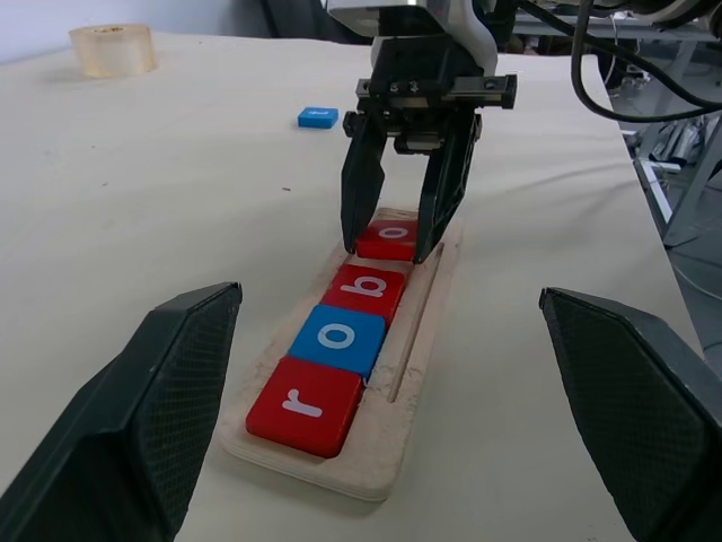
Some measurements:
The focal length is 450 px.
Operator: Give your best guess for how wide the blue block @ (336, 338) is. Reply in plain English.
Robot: The real-world width of the blue block @ (336, 338) is close to 30mm.
